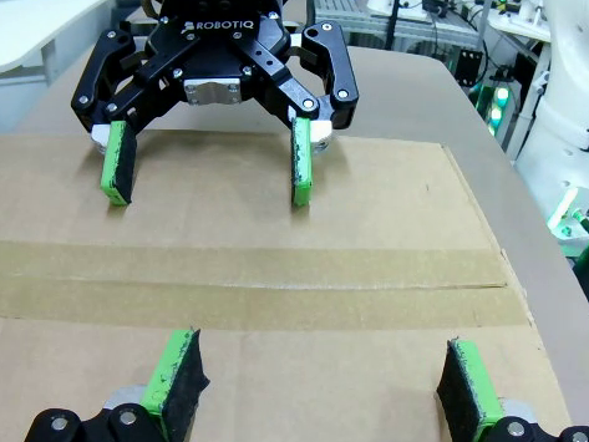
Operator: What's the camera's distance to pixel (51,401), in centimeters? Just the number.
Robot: 12.8
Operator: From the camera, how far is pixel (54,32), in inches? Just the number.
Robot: 30.3
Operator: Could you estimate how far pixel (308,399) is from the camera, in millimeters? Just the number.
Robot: 138
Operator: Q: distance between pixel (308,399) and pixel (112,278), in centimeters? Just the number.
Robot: 9.6
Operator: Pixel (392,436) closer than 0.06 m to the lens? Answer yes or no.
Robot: no
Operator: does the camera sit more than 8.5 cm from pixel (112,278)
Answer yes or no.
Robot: yes
